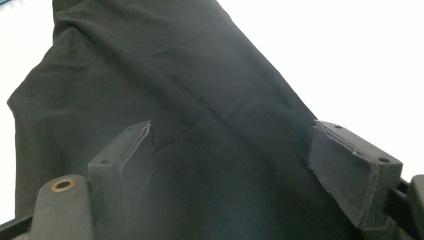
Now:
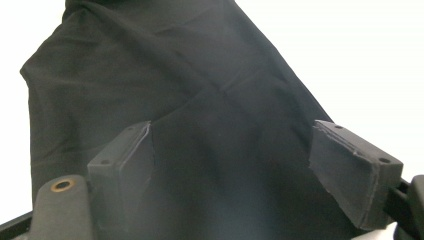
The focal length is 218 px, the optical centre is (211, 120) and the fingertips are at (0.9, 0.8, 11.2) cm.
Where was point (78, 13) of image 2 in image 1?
[67, 33]
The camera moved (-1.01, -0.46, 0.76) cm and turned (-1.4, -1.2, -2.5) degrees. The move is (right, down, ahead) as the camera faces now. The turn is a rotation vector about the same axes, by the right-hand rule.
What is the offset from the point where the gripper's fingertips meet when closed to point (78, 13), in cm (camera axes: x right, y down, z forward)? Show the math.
Same point in image 1: (67, 33)
Lens distortion: small
Without the rotation = (67, 33) rotated by (1.4, 1.2, 2.5) degrees = (76, 22)
Shift in y = 22 − 13 = 9 px, too small to triangulate
Depth ≈ 24.6 cm
Right of the camera ≈ -15.2 cm
Down from the camera ≈ -12.2 cm
From the fingertips = (right, down, depth) − fingertips = (-15.2, -12.2, 24.6) − (0.9, 0.8, 11.2) = (-16.1, -13.0, 13.4) cm
Would the fingertips close on that exact spot? no
